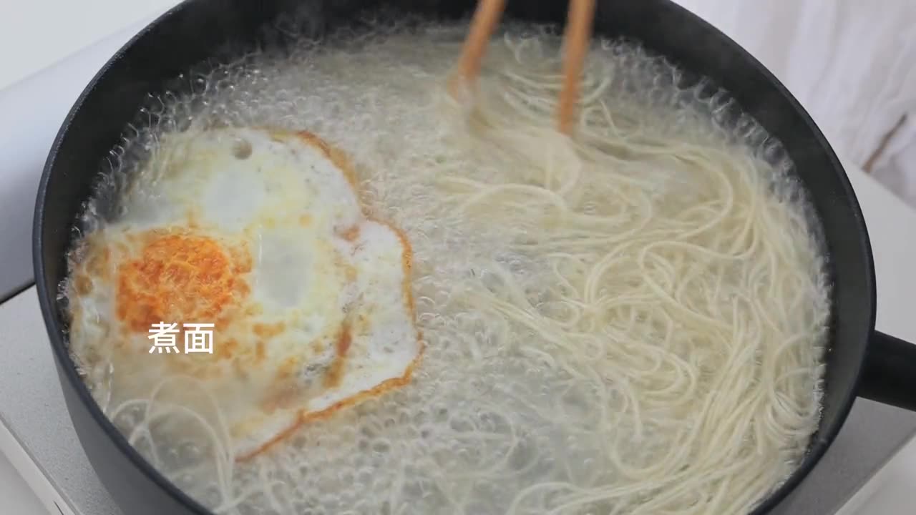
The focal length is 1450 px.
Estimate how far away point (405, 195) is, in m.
0.479
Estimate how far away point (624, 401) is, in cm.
43.9
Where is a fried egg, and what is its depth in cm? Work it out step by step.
Pixel: (247, 282)
Opposite edges: (85, 238), (418, 332)
Apparent span = √((418 - 85)² + (332 - 238)²) = 346 px
Physical span ≈ 10.6 cm
Depth = focal length × physical span / apparent span = 1450 × 10.6 / 346 = 44.4 cm
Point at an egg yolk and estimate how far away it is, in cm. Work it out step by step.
Pixel: (177, 282)
Opposite edges: (117, 297), (249, 265)
Apparent span = √((249 - 117)² + (297 - 265)²) = 136 px
Physical span ≈ 4.2 cm
Depth = focal length × physical span / apparent span = 1450 × 4.2 / 136 = 44.8 cm
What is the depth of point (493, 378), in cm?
44.0
